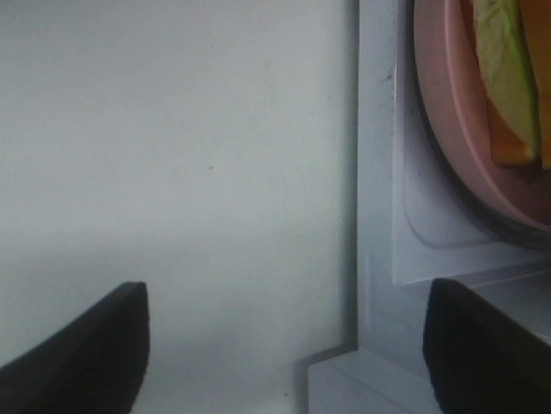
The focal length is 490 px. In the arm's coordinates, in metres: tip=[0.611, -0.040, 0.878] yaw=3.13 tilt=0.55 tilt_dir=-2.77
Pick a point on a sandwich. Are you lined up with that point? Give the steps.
Sandwich: at (537, 62)
Going straight down, the gripper lands at: (148, 215)
Gap right in the picture ~ 0.170 m
Gap up in the picture ~ 0.073 m
Picture right, in the arm's axes = (cos(yaw), sin(yaw)) = (cos(3.13), sin(3.13)) = (-1.000, 0.012)
Picture up, in the arm's axes = (-sin(yaw), cos(yaw)) = (-0.012, -1.000)
Move = gap right * picture right + gap up * picture up = 0.170 * (-1.000, 0.012) + 0.073 * (-0.012, -1.000) = (-0.171, -0.071) m
Target = tip + move = (0.611, -0.040) + (-0.171, -0.071) = (0.440, -0.111) m
Distance to move = sqrt((-0.171)**2 + (-0.071)**2) = 0.185 m
Lined up (within 0.02 m)? 0.185 >= 0.02, so no
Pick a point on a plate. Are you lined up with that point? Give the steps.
Plate: at (445, 120)
Going straight down, the gripper lands at: (148, 215)
Gap right in the picture ~ 0.117 m
Gap up in the picture ~ 0.044 m
Picture right, in the arm's axes = (cos(yaw), sin(yaw)) = (cos(3.13), sin(3.13)) = (-1.000, 0.012)
Picture up, in the arm's axes = (-sin(yaw), cos(yaw)) = (-0.012, -1.000)
Move = gap right * picture right + gap up * picture up = 0.117 * (-1.000, 0.012) + 0.044 * (-0.012, -1.000) = (-0.118, -0.043) m
Target = tip + move = (0.611, -0.040) + (-0.118, -0.043) = (0.493, -0.083) m
Distance to move = sqrt((-0.118)**2 + (-0.043)**2) = 0.126 m
Lined up (within 0.02 m)? 0.126 >= 0.02, so no
